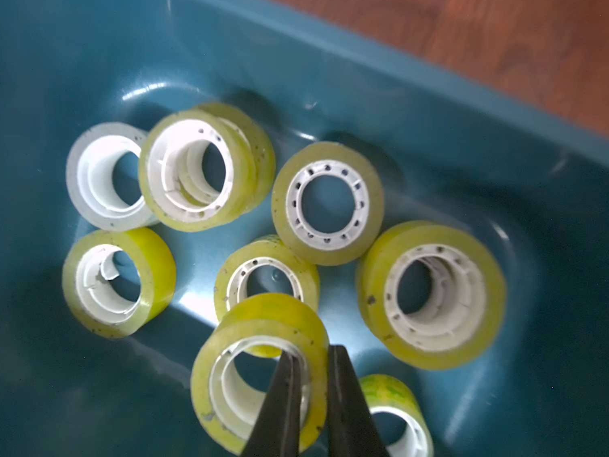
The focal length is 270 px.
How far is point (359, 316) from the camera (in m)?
0.136
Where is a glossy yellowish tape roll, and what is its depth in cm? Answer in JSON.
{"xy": [441, 336], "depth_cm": 10.0}
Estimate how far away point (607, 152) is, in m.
0.065
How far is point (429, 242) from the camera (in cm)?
9.6
